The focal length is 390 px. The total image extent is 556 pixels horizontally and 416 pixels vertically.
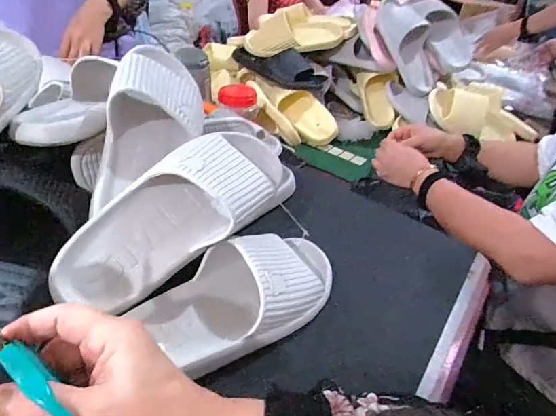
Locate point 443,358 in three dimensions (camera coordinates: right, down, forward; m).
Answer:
(0.160, 0.145, 0.380)

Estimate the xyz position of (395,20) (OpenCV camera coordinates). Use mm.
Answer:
(315, -503, 1046)

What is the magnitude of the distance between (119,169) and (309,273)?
0.759 ft

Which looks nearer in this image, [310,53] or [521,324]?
[521,324]

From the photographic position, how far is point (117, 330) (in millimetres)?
220

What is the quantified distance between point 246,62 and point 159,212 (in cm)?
85.3

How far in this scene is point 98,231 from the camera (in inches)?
14.37

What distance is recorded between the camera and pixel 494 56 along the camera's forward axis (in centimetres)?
214.1

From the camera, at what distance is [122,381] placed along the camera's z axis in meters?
0.205

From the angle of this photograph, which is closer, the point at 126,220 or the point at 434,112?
the point at 126,220

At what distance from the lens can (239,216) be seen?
1.213 feet

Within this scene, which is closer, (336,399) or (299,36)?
(336,399)

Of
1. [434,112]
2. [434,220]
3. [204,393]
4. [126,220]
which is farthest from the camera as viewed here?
[434,112]

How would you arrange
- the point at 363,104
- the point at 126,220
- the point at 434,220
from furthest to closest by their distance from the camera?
the point at 363,104, the point at 434,220, the point at 126,220

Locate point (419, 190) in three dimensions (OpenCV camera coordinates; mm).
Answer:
(259, -33, 720)

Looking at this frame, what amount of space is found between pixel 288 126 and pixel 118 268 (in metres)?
0.623

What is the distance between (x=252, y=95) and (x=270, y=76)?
0.735 feet

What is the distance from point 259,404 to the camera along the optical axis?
244mm

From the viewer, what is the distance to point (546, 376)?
2.085ft

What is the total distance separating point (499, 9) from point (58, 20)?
6.124 ft

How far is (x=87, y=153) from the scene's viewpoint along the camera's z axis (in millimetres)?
449

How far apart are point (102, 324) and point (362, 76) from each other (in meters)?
1.136

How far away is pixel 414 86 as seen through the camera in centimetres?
107.1
